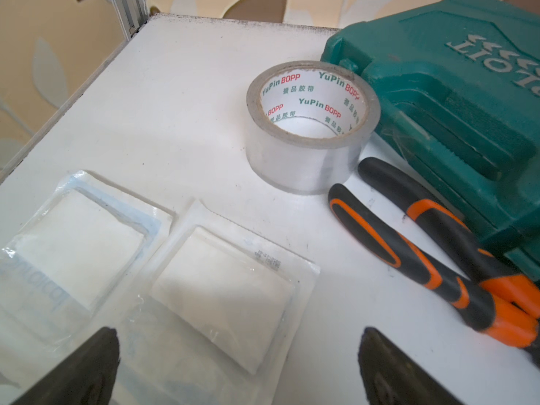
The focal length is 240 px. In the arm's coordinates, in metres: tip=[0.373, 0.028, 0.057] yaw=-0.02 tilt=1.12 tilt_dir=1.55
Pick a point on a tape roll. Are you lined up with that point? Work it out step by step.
Tape roll: pixel (310, 127)
Where the gripper would land, going straight down: (238, 355)
Gap right in the picture: about 0.067 m
Gap up in the picture: about 0.172 m
Picture right, in the arm's axes = (cos(yaw), sin(yaw)) = (cos(-0.02), sin(-0.02)) = (1.000, -0.020)
Picture up, in the arm's axes = (-sin(yaw), cos(yaw)) = (0.020, 1.000)
Move = gap right * picture right + gap up * picture up = 0.067 * (1.000, -0.020) + 0.172 * (0.020, 1.000) = (0.070, 0.171) m
Goal = tip + move = (0.373, 0.028) + (0.070, 0.171) = (0.443, 0.199) m
Distance to move = sqrt(0.070^2 + 0.171^2) = 0.185 m
Lined up (within 0.02 m)? 0.185 >= 0.02, so no
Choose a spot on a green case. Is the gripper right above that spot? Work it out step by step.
Green case: pixel (495, 116)
Where the gripper would land, going straight down: (238, 355)
Gap right in the picture: about 0.164 m
Gap up in the picture: about 0.118 m
Picture right, in the arm's axes = (cos(yaw), sin(yaw)) = (cos(-0.02), sin(-0.02)) = (1.000, -0.020)
Picture up, in the arm's axes = (-sin(yaw), cos(yaw)) = (0.020, 1.000)
Move = gap right * picture right + gap up * picture up = 0.164 * (1.000, -0.020) + 0.118 * (0.020, 1.000) = (0.166, 0.115) m
Goal = tip + move = (0.373, 0.028) + (0.166, 0.115) = (0.539, 0.143) m
Distance to move = sqrt(0.166^2 + 0.115^2) = 0.202 m
Lined up (within 0.02 m)? 0.202 >= 0.02, so no
